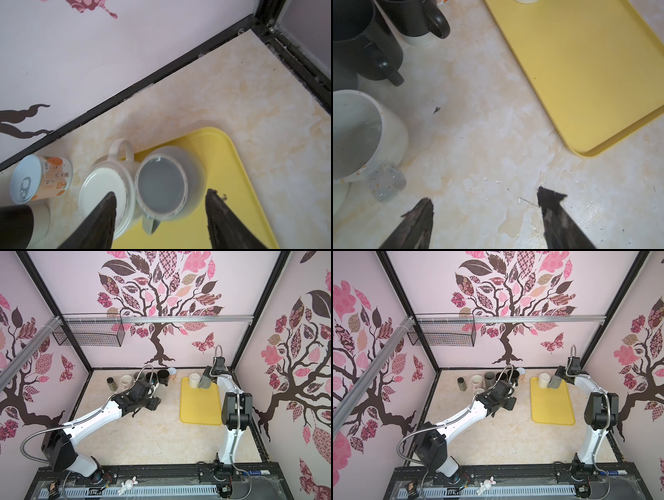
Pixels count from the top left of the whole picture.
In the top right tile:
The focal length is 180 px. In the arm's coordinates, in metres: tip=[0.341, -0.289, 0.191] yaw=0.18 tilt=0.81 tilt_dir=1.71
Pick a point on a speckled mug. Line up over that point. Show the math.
Speckled mug: at (392, 132)
Spot straight below the gripper: (478, 188)
Offset right in the picture ≈ -0.101 m
Offset up in the picture ≈ 0.061 m
Picture right, in the arm's axes = (cos(yaw), sin(yaw)) = (cos(0.18), sin(0.18)) = (0.984, 0.179)
Picture up, in the arm's axes = (-sin(yaw), cos(yaw)) = (-0.179, 0.984)
Move = offset right × picture right + offset up × picture up = -0.101 × (0.984, 0.179) + 0.061 × (-0.179, 0.984) = (-0.110, 0.042) m
New position = tip + move = (0.341, -0.289) + (-0.110, 0.042) = (0.231, -0.247) m
Distance to move = √((-0.110)² + 0.042²) = 0.118 m
Already lined up (within 0.02 m)? 0.118 ≥ 0.02, so no
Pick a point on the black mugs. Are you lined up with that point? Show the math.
Black mugs: at (408, 13)
Spot straight below the gripper: (478, 188)
Offset right in the picture ≈ -0.098 m
Offset up in the picture ≈ 0.209 m
Picture right, in the arm's axes = (cos(yaw), sin(yaw)) = (cos(0.18), sin(0.18)) = (0.984, 0.179)
Picture up, in the arm's axes = (-sin(yaw), cos(yaw)) = (-0.179, 0.984)
Move = offset right × picture right + offset up × picture up = -0.098 × (0.984, 0.179) + 0.209 × (-0.179, 0.984) = (-0.134, 0.188) m
New position = tip + move = (0.341, -0.289) + (-0.134, 0.188) = (0.207, -0.101) m
Distance to move = √((-0.134)² + 0.188²) = 0.231 m
Lined up (within 0.02 m)? 0.231 ≥ 0.02, so no
